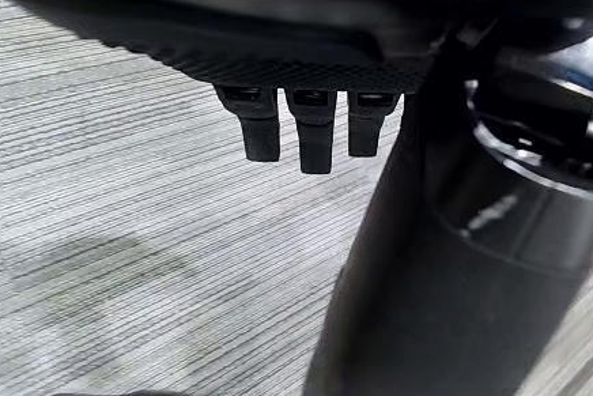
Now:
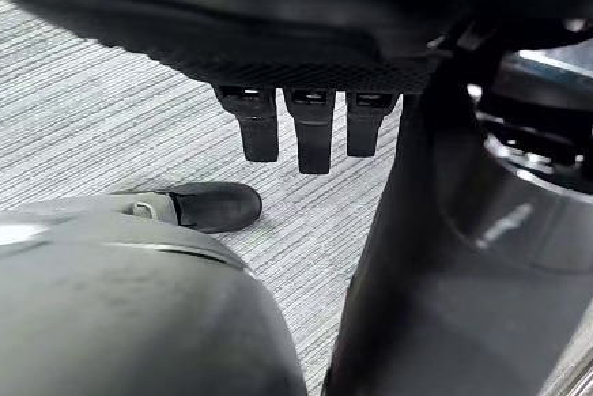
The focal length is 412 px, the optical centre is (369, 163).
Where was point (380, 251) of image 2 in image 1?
on the gripper
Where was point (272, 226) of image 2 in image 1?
hidden
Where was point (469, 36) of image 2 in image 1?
on the gripper
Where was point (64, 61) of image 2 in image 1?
hidden
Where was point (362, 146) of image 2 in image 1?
on the gripper
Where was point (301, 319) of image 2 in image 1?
hidden
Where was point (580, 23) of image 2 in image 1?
on the gripper
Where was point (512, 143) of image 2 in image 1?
on the gripper
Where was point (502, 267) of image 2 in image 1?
on the gripper
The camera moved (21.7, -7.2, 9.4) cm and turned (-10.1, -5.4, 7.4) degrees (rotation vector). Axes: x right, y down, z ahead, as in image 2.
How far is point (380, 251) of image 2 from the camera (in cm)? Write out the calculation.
Same point in image 1: it moves with the camera, so can't triangulate
Depth ≈ 7.4 cm
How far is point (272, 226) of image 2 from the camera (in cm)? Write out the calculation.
Same point in image 1: hidden, so can't triangulate
Depth ≈ 60.5 cm
